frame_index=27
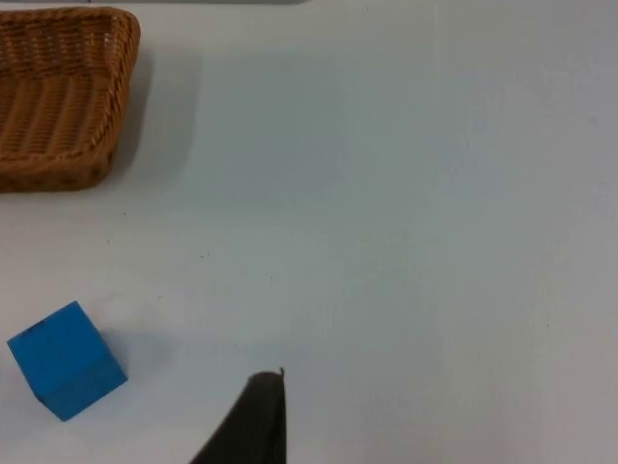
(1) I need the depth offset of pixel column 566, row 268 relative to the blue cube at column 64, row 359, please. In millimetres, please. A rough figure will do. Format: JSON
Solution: {"result_mm": 82}
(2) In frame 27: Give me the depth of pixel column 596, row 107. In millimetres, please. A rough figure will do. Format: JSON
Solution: {"result_mm": 570}
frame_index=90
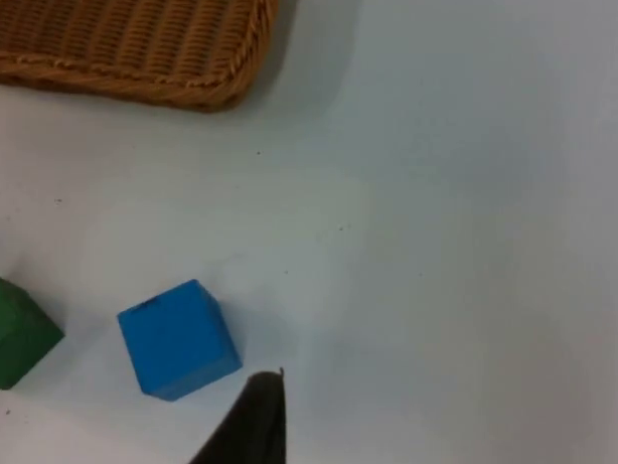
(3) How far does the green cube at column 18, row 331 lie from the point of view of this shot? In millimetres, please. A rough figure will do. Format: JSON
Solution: {"result_mm": 362}
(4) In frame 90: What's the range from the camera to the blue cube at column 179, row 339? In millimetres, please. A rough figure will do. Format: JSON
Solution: {"result_mm": 342}
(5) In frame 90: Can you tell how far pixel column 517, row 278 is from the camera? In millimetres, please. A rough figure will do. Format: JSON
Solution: {"result_mm": 382}
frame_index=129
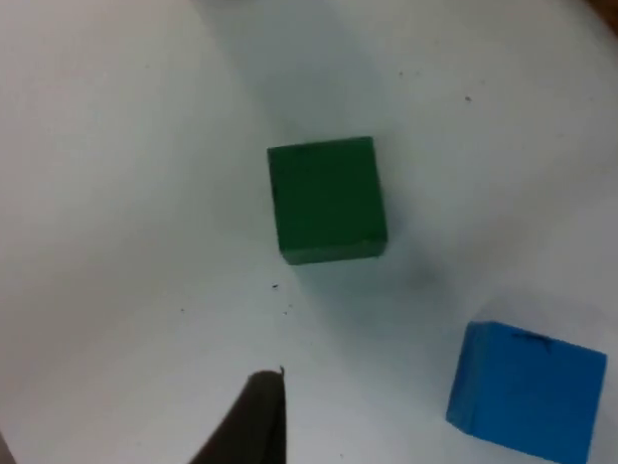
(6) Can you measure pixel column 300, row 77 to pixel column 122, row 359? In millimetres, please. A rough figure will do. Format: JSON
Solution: {"result_mm": 177}
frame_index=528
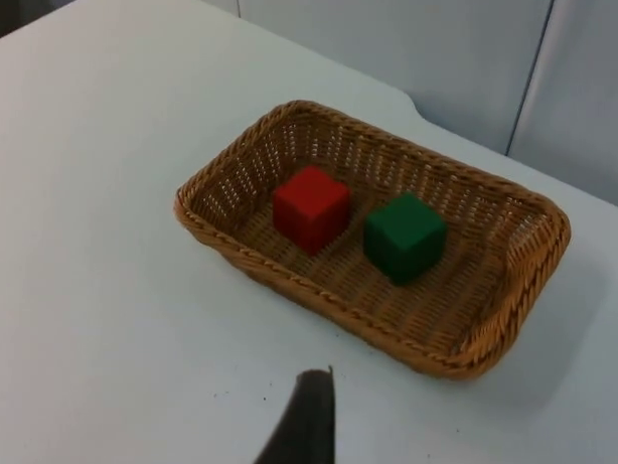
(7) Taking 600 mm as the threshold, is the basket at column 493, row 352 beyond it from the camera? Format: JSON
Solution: {"result": false}
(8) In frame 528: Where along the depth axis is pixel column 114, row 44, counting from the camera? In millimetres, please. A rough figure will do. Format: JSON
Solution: {"result_mm": 799}
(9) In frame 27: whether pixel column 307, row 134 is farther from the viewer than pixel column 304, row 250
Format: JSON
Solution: {"result": true}
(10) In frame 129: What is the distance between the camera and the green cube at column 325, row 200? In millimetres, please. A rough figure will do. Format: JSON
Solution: {"result_mm": 277}
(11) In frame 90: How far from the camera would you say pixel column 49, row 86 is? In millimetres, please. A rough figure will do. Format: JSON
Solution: {"result_mm": 466}
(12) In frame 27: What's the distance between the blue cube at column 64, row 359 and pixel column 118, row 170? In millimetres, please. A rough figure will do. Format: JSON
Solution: {"result_mm": 208}
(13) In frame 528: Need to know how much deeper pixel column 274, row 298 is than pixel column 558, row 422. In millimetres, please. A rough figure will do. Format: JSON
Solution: {"result_mm": 78}
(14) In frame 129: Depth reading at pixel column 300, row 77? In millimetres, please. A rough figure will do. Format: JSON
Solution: {"result_mm": 340}
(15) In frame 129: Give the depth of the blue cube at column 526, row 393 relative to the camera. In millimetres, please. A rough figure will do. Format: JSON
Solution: {"result_mm": 254}
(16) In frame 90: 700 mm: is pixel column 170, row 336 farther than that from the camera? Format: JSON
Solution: {"result": false}
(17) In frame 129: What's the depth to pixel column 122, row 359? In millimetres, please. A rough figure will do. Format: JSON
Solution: {"result_mm": 313}
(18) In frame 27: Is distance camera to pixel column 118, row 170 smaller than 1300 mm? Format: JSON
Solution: {"result": true}
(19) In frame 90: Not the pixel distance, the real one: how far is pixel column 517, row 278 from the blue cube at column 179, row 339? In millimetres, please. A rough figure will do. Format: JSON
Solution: {"result_mm": 208}
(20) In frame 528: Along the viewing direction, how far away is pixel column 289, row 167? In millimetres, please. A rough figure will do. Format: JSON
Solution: {"result_mm": 616}
